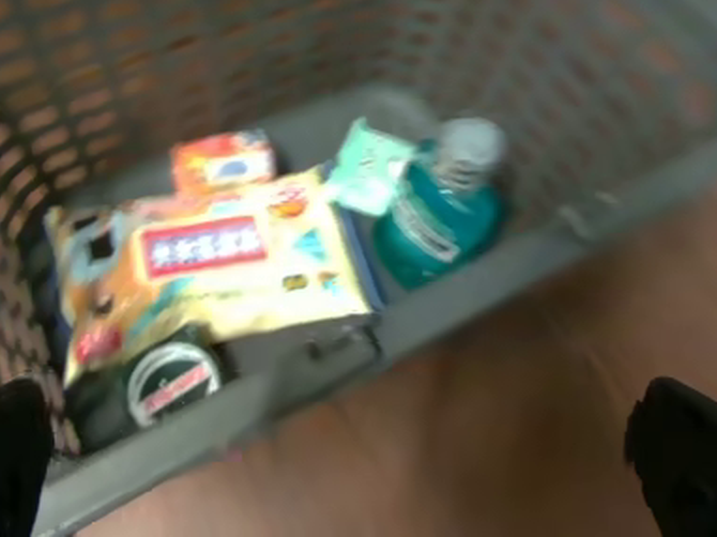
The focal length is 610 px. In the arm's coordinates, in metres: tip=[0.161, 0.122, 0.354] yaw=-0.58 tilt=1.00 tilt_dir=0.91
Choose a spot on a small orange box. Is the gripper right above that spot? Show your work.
Small orange box: at (224, 160)
Spot straight below the gripper: (267, 528)
Gap right in the picture ≈ -0.050 m
Gap up in the picture ≈ 0.242 m
Picture right, in the arm's axes = (cos(yaw), sin(yaw)) = (cos(-0.58), sin(-0.58)) = (0.836, -0.548)
Picture up, in the arm's axes = (-sin(yaw), cos(yaw)) = (0.548, 0.836)
Move = gap right · picture right + gap up · picture up = -0.050 · (0.836, -0.548) + 0.242 · (0.548, 0.836) = (0.091, 0.230) m
Target = tip + move = (0.161, 0.122) + (0.091, 0.230) = (0.252, 0.352) m
Length of the move = √(0.091² + 0.230²) = 0.247 m
Lined up (within 0.02 m)? 0.247 ≥ 0.02, so no
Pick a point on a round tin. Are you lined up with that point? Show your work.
Round tin: at (167, 383)
Spot straight below the gripper: (267, 528)
Gap right in the picture ≈ -0.070 m
Gap up in the picture ≈ 0.077 m
Picture right, in the arm's axes = (cos(yaw), sin(yaw)) = (cos(-0.58), sin(-0.58)) = (0.836, -0.548)
Picture up, in the arm's axes = (-sin(yaw), cos(yaw)) = (0.548, 0.836)
Move = gap right · picture right + gap up · picture up = -0.070 · (0.836, -0.548) + 0.077 · (0.548, 0.836) = (-0.016, 0.103) m
Target = tip + move = (0.161, 0.122) + (-0.016, 0.103) = (0.145, 0.225) m
Length of the move = √((-0.016)² + 0.103²) = 0.104 m
Lined up (within 0.02 m)? 0.104 ≥ 0.02, so no
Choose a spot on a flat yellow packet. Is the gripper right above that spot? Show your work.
Flat yellow packet: at (209, 269)
Spot straight below the gripper: (267, 528)
Gap right in the picture ≈ -0.052 m
Gap up in the picture ≈ 0.154 m
Picture right, in the arm's axes = (cos(yaw), sin(yaw)) = (cos(-0.58), sin(-0.58)) = (0.836, -0.548)
Picture up, in the arm's axes = (-sin(yaw), cos(yaw)) = (0.548, 0.836)
Move = gap right · picture right + gap up · picture up = -0.052 · (0.836, -0.548) + 0.154 · (0.548, 0.836) = (0.041, 0.157) m
Target = tip + move = (0.161, 0.122) + (0.041, 0.157) = (0.202, 0.279) m
Length of the move = √(0.041² + 0.157²) = 0.162 m
Lined up (within 0.02 m)? 0.162 ≥ 0.02, so no
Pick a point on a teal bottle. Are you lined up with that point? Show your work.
Teal bottle: at (442, 209)
Spot straight below the gripper: (267, 528)
Gap right in the picture ≈ 0.089 m
Gap up in the picture ≈ 0.163 m
Picture right, in the arm's axes = (cos(yaw), sin(yaw)) = (cos(-0.58), sin(-0.58)) = (0.836, -0.548)
Picture up, in the arm's axes = (-sin(yaw), cos(yaw)) = (0.548, 0.836)
Move = gap right · picture right + gap up · picture up = 0.089 · (0.836, -0.548) + 0.163 · (0.548, 0.836) = (0.164, 0.087) m
Target = tip + move = (0.161, 0.122) + (0.164, 0.087) = (0.325, 0.209) m
Length of the move = √(0.164² + 0.087²) = 0.186 m
Lined up (within 0.02 m)? 0.186 ≥ 0.02, so no
